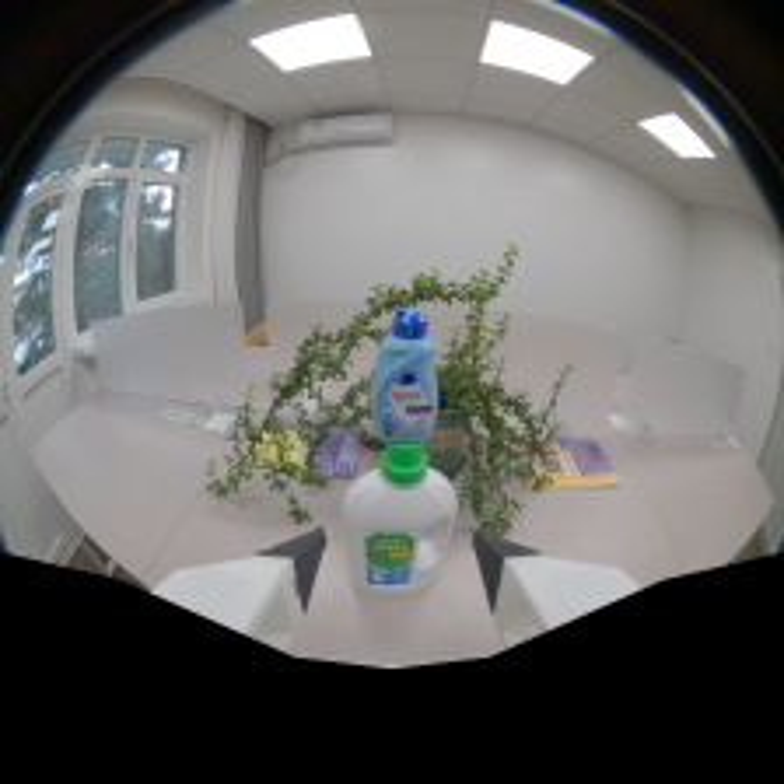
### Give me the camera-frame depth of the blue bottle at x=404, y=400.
Roughly 0.243 meters

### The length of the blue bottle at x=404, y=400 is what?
Roughly 0.106 meters

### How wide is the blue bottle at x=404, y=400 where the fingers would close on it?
Roughly 0.044 meters

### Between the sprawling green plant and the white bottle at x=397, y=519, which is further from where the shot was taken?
The sprawling green plant

